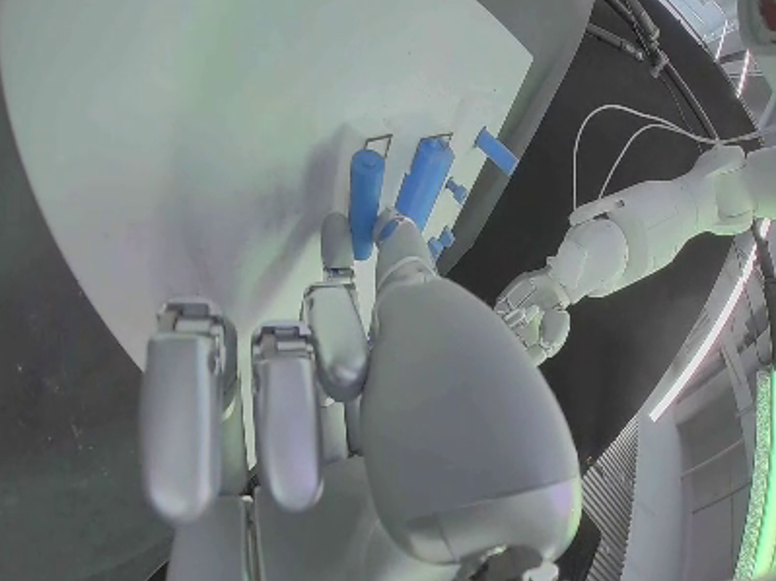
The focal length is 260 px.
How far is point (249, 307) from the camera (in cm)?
12.9
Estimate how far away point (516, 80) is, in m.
0.241
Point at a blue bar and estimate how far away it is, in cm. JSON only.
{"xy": [496, 152], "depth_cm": 22.1}
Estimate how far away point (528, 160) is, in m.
0.657
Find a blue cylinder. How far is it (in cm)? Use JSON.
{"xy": [423, 183], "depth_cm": 14.4}
